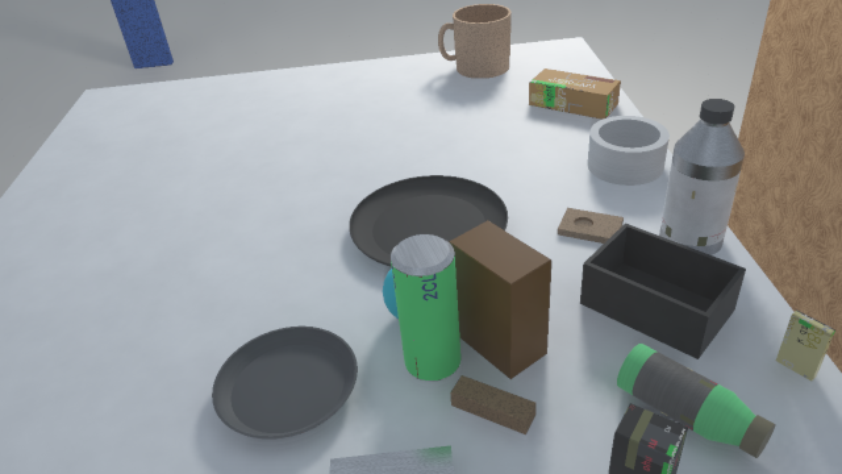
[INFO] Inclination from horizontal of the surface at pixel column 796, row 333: 90 degrees
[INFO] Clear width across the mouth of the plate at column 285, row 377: 12.7 cm
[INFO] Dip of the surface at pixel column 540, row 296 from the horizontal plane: 90 degrees
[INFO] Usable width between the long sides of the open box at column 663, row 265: 7.3 cm
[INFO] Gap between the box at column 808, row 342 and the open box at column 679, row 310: 5.3 cm
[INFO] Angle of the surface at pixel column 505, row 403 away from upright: 90 degrees
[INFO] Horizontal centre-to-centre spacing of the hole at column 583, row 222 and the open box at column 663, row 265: 14.5 cm
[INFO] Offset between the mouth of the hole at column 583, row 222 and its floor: 0.5 cm
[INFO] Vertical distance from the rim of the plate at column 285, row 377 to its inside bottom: 1.2 cm
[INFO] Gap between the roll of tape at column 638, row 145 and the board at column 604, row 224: 8.0 cm
